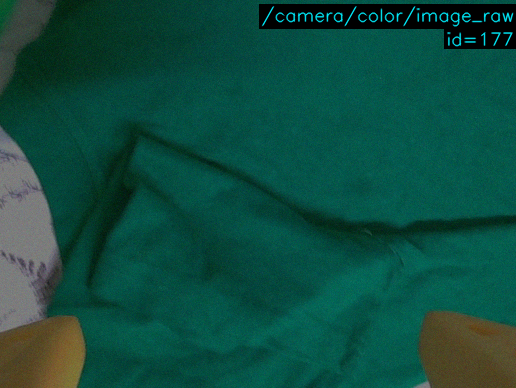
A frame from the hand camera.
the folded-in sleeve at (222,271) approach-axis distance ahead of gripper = 8.2 cm
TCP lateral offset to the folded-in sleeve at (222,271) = left 1.3 cm
